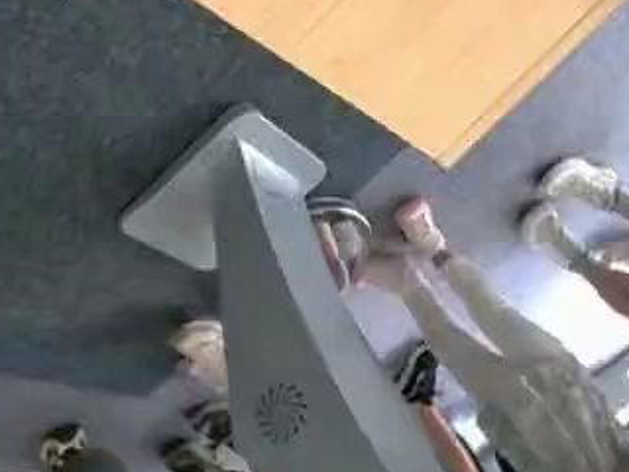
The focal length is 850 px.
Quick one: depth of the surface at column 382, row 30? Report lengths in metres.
Its depth is about 0.477 metres.
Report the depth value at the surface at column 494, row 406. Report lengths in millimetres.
Looks like 1719 millimetres.
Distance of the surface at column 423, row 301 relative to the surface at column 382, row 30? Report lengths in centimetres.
It's about 157.7 centimetres.
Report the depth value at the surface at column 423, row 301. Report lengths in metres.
2.017 metres, roughly.
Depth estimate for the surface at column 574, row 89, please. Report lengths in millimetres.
Looks like 1981 millimetres.
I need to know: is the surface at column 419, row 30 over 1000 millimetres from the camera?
no
